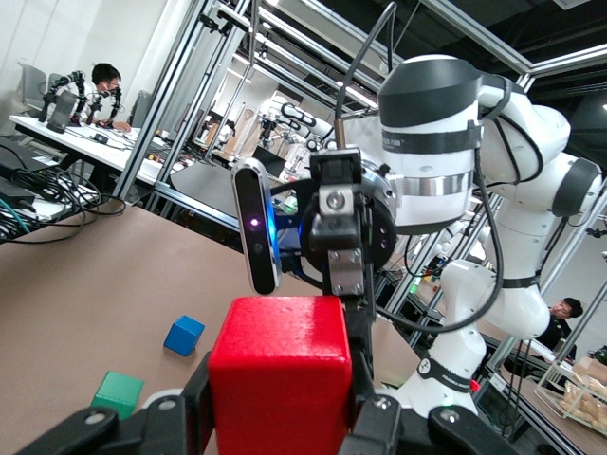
Find the depth of pixel 111,242.
A. 219.9 cm
B. 101.9 cm
C. 69.4 cm
D. 149.7 cm
B
What's the camera's distance to pixel 532,152?
A. 88.9 cm
B. 18.6 cm
C. 31.4 cm
D. 52.8 cm
D
depth of pixel 532,321
A. 78.4 cm
B. 46.3 cm
A
distance camera pixel 550,174
A. 58.6 cm
B. 194.3 cm
C. 106.8 cm
A
Between pixel 476,349 and pixel 532,321, what's the distance?
A. 29.2 cm
B. 15.3 cm
C. 8.0 cm
D. 4.2 cm
B
